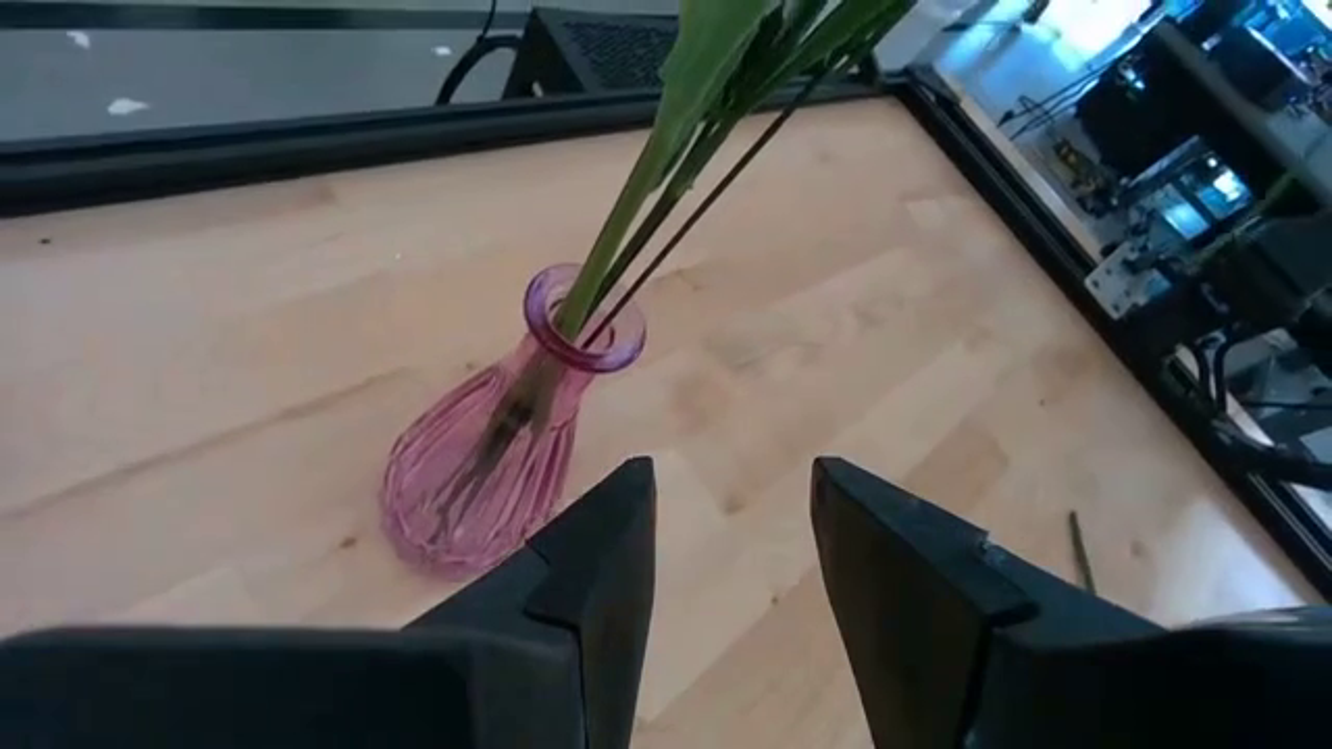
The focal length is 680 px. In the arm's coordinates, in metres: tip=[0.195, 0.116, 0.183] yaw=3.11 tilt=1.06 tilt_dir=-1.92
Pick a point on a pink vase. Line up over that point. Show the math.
Pink vase: at (479, 458)
Going straight down, the gripper lands at: (445, 705)
Error right in the picture ≈ -0.018 m, ignoring height (the point only appears right of the landing spot because of the viewpoint)
Error up in the picture ≈ 0.063 m
Picture right, in the arm's axes = (cos(yaw), sin(yaw)) = (cos(3.11), sin(3.11)) = (-1.000, 0.032)
Picture up, in the arm's axes = (-sin(yaw), cos(yaw)) = (-0.032, -1.000)
Move = error right × picture right + error up × picture up = -0.018 × (-1.000, 0.032) + 0.063 × (-0.032, -1.000) = (0.016, -0.064) m
New position = tip + move = (0.195, 0.116) + (0.016, -0.064) = (0.211, 0.052) m
Length of the move = √(0.016² + (-0.064)²) = 0.066 m
Already lined up (within 0.02 m)? 0.066 ≥ 0.02, so no
